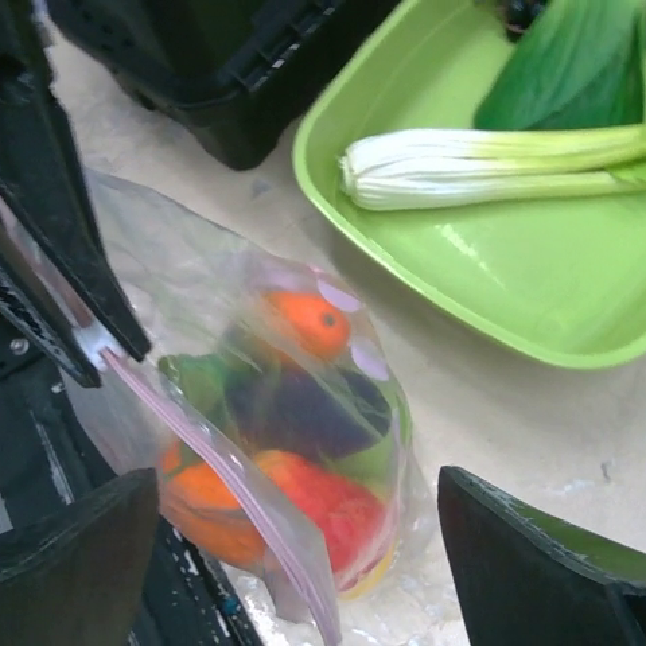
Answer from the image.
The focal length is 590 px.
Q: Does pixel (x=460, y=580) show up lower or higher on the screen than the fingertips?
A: lower
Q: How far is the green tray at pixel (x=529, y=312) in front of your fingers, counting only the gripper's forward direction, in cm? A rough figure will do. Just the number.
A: 24
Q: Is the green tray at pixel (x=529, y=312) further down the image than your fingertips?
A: no
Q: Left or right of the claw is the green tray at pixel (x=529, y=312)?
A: right
